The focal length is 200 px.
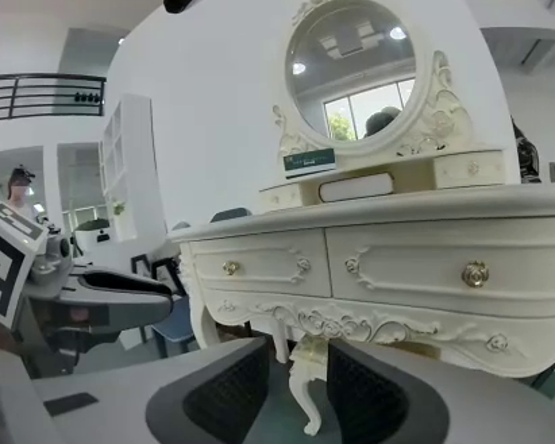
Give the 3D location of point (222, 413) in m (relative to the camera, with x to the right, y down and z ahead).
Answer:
(-0.025, 0.077, 0.062)

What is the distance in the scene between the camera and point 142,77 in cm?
143.8

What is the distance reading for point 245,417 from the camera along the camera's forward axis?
7.4cm

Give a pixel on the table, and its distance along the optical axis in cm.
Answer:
[411, 273], 21.5 cm

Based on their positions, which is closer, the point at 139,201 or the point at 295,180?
the point at 295,180

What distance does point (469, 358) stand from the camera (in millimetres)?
160

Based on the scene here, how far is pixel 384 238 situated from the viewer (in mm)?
232

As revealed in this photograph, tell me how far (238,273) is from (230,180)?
56.9 cm

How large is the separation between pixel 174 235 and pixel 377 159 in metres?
0.572

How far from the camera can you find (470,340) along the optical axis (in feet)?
0.529

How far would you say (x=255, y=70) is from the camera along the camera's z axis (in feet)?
2.371

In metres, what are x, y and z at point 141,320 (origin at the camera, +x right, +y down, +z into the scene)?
(-0.112, 0.077, 0.140)

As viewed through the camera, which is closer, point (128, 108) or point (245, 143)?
point (245, 143)

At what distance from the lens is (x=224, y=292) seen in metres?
0.445

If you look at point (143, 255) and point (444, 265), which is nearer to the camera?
point (444, 265)

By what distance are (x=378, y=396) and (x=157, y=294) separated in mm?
173

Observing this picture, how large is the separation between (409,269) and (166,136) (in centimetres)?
143.4

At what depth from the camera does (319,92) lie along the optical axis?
62.2cm
